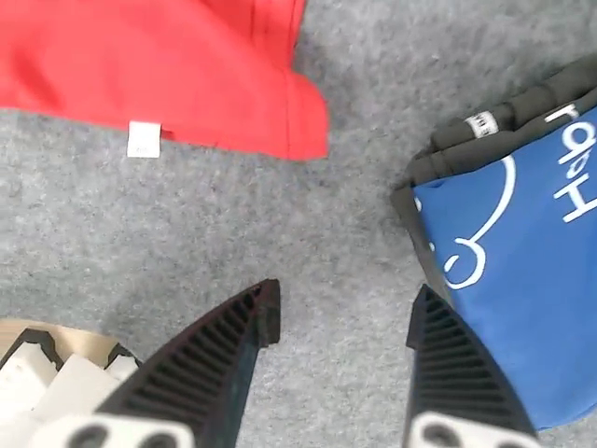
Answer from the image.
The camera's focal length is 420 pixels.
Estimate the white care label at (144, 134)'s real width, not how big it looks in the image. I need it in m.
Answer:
Around 0.015 metres, I'd say.
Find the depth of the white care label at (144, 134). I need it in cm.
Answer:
20.3 centimetres, roughly.
